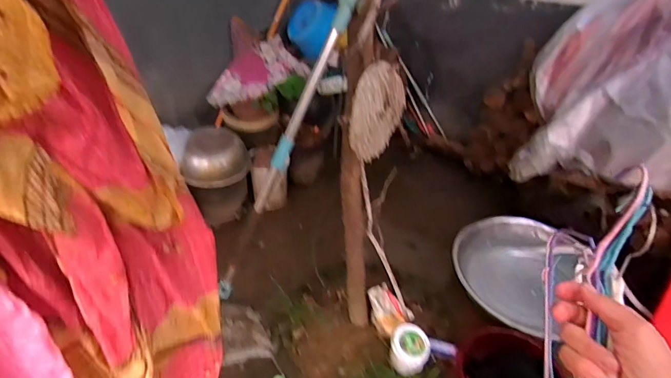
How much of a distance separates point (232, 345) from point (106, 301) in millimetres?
1111

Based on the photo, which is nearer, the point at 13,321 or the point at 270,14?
the point at 13,321

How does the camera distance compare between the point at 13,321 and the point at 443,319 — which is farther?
the point at 443,319

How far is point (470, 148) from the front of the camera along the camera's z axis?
7.041 ft

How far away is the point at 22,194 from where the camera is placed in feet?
1.186

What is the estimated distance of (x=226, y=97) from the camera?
187.3 centimetres

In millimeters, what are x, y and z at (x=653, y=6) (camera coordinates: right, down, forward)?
(1032, -591, 1288)

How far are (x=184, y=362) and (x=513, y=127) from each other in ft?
5.550

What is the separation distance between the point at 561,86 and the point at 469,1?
0.732 metres

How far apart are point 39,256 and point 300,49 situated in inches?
75.01

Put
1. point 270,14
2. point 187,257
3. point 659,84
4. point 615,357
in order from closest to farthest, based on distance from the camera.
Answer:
point 615,357, point 187,257, point 659,84, point 270,14

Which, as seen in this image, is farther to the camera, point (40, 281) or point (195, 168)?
point (195, 168)

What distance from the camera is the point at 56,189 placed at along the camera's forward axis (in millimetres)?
384

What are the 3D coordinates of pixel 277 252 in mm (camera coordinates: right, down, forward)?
(-279, 304, 1901)

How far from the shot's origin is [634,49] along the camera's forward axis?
1.356 m

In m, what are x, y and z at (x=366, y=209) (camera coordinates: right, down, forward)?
(0.094, 0.064, 1.220)

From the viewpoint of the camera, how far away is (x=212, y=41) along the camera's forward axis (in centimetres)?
203.2

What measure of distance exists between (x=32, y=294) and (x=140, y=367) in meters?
0.182

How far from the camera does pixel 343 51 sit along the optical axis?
89.2 cm

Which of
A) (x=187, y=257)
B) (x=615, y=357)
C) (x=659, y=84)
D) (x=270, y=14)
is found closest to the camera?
(x=615, y=357)

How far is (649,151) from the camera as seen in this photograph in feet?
4.196

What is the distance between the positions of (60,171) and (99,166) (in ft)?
0.107

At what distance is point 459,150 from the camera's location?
7.856ft
